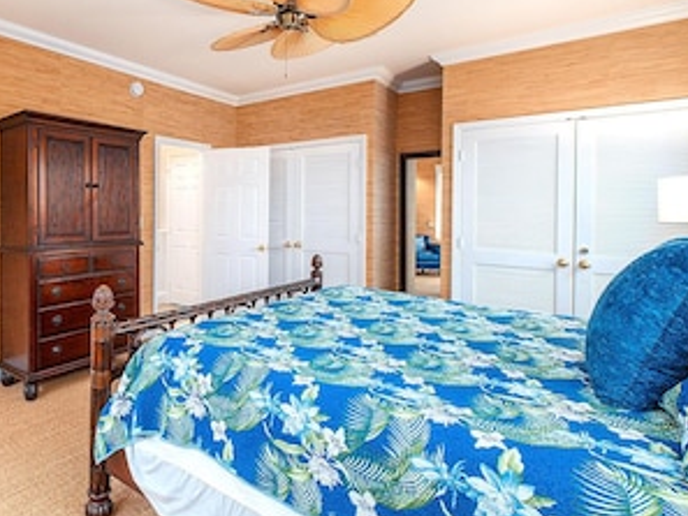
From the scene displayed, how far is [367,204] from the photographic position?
4.89 meters

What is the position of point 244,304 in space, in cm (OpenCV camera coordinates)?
(-62, 25, 268)

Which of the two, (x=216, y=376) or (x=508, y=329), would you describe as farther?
(x=508, y=329)

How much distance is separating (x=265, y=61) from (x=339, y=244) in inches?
77.5

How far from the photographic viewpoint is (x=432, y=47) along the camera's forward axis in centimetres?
422

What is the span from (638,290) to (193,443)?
139cm

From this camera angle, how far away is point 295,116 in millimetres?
5148

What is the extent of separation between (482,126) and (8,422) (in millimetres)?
4192

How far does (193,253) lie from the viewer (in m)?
5.34

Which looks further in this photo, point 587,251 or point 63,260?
point 587,251

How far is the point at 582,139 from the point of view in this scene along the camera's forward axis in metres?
4.19

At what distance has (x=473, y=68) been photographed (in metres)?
4.40

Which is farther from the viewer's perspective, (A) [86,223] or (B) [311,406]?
(A) [86,223]

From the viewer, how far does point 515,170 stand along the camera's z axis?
4374mm

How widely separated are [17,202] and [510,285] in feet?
12.8

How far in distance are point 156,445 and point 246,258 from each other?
3439mm

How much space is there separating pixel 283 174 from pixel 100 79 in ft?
7.33

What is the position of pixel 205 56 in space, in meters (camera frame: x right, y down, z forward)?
(-1.28, -1.83, 3.92)

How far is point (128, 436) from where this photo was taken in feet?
5.67

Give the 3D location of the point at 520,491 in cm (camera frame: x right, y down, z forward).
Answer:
(32, 49, 124)

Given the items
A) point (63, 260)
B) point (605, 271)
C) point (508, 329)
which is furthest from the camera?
point (605, 271)

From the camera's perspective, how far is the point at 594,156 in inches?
165

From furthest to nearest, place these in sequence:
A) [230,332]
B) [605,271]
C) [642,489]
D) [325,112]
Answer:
[325,112]
[605,271]
[230,332]
[642,489]
